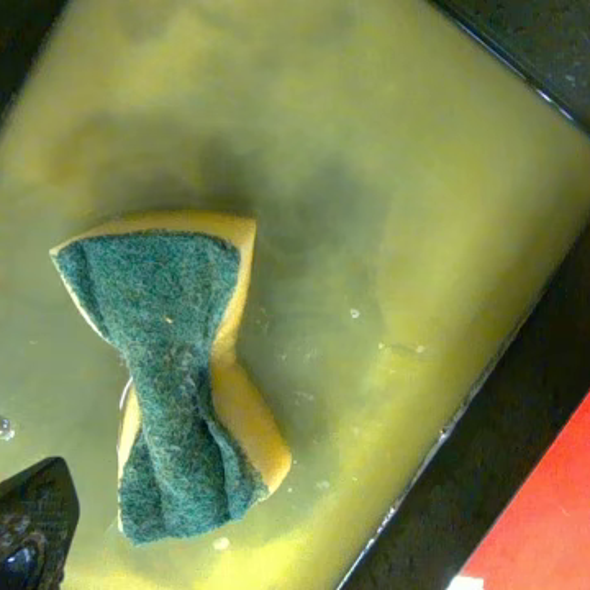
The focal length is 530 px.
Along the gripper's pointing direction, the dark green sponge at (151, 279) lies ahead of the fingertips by 5.6cm.
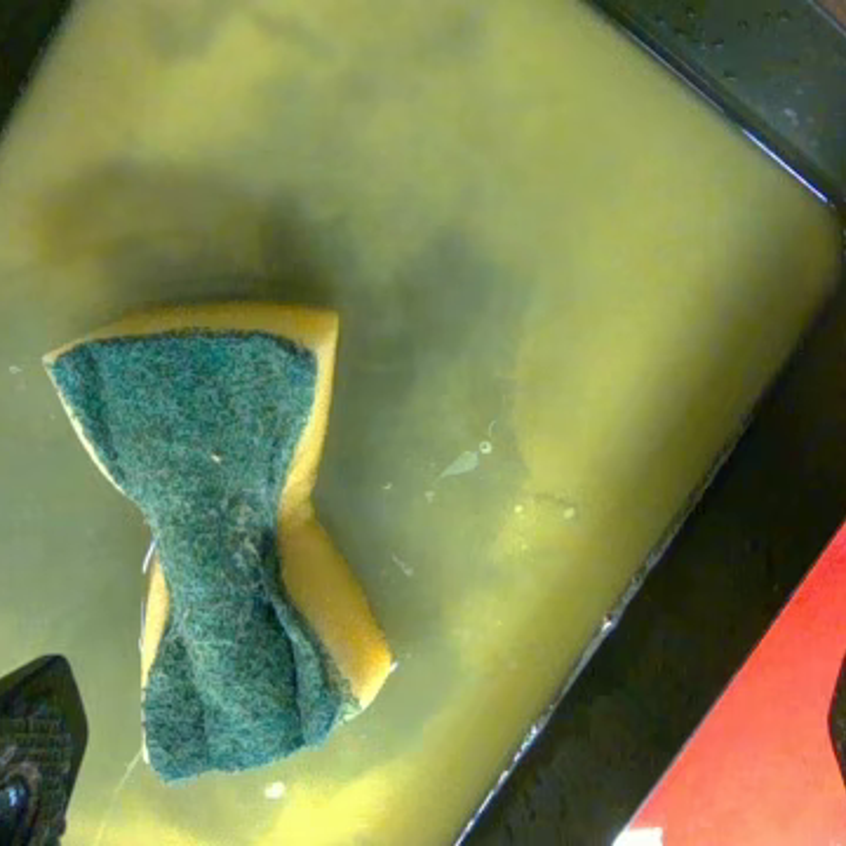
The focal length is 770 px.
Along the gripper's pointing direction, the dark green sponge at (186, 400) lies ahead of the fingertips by 5.6cm.
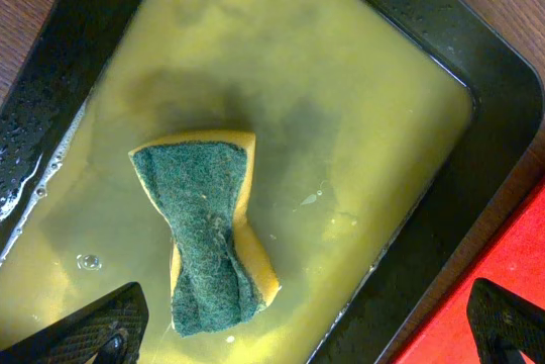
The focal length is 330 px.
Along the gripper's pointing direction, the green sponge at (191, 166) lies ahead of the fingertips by 5.7cm.
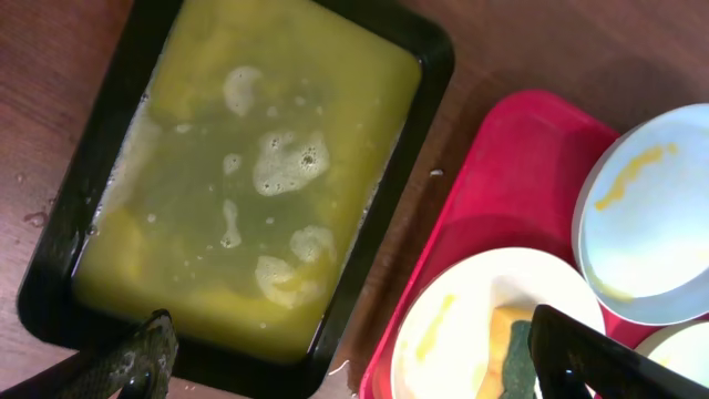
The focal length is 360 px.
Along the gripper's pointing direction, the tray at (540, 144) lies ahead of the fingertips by 21.6cm.
